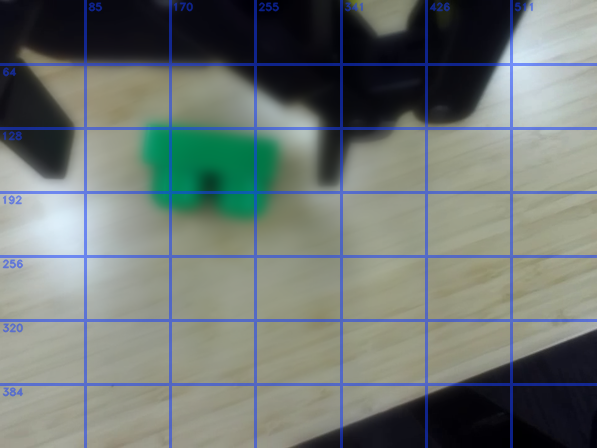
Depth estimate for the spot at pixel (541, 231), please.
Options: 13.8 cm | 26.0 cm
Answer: 26.0 cm
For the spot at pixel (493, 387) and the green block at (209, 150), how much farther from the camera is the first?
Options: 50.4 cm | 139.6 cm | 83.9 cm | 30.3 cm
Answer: 83.9 cm
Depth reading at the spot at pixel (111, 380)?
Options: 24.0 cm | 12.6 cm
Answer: 24.0 cm
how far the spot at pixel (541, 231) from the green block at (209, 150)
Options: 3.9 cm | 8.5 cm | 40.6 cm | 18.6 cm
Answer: 18.6 cm
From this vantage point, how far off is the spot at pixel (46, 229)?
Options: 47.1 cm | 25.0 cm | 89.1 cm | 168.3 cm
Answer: 25.0 cm
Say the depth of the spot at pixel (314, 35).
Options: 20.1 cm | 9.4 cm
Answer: 9.4 cm
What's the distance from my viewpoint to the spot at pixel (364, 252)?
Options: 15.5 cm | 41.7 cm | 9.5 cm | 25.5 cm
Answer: 25.5 cm
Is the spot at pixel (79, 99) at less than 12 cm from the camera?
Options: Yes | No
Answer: No
